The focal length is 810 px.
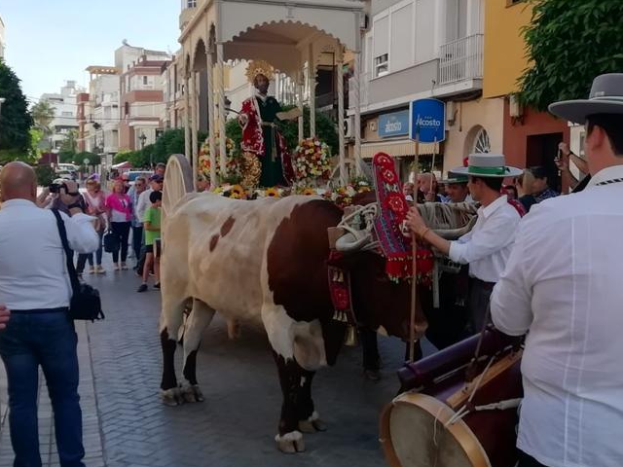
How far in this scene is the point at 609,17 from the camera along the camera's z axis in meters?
8.69

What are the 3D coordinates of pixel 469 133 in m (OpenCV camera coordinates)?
(4.14, -2.61, 21.03)

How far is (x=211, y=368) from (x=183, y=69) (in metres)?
5.13

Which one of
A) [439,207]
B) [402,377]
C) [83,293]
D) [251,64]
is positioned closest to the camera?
[402,377]

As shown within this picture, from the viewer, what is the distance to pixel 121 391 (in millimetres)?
7733

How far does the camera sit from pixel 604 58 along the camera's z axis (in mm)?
8592

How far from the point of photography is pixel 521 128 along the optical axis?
18.6 metres

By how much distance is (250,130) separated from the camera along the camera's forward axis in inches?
373

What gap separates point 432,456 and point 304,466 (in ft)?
9.35

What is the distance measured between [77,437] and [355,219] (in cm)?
225

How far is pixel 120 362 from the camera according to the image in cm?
896

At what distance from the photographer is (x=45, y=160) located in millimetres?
36829

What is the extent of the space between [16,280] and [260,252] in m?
1.93

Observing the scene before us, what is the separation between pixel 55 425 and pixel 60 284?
2.90 feet

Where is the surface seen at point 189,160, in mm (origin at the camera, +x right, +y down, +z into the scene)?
(-1562, -947, 10617)

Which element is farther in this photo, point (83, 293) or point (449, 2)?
point (449, 2)

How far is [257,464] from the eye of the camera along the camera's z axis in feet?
18.5

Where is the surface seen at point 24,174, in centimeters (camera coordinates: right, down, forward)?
(-174, -36, 508)

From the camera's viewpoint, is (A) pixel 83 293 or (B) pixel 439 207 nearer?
(A) pixel 83 293

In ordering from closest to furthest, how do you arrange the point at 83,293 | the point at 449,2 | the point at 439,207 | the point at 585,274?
1. the point at 585,274
2. the point at 83,293
3. the point at 439,207
4. the point at 449,2

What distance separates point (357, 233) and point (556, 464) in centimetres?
311

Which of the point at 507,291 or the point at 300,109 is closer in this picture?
the point at 507,291

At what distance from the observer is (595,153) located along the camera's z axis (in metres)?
2.47
